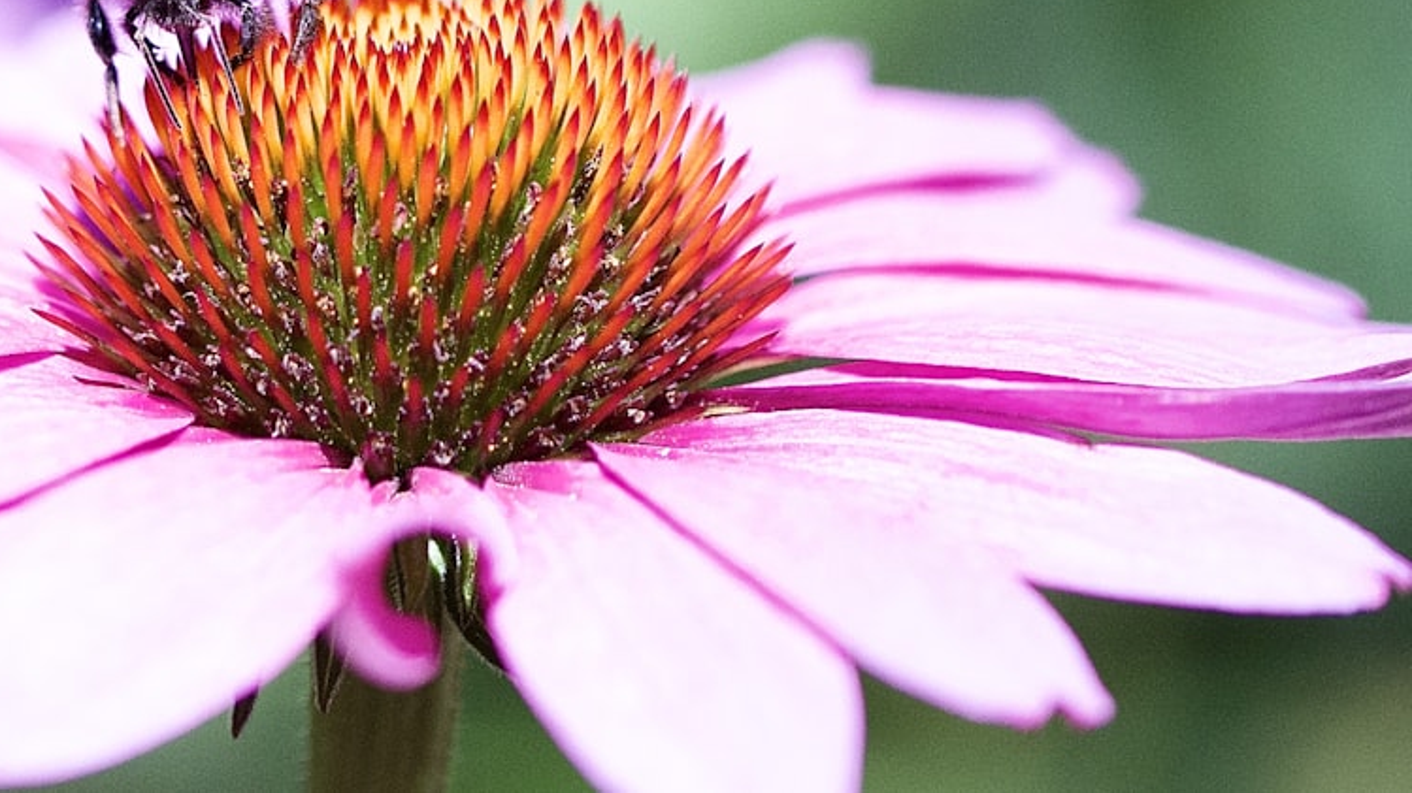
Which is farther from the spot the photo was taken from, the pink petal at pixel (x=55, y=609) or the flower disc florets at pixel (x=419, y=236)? The flower disc florets is further away.
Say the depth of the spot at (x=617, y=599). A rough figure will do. It's 129 mm away.
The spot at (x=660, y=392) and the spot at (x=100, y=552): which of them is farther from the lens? My answer is the spot at (x=660, y=392).
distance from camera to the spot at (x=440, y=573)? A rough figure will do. The camera is 141 mm from the spot at (x=440, y=573).
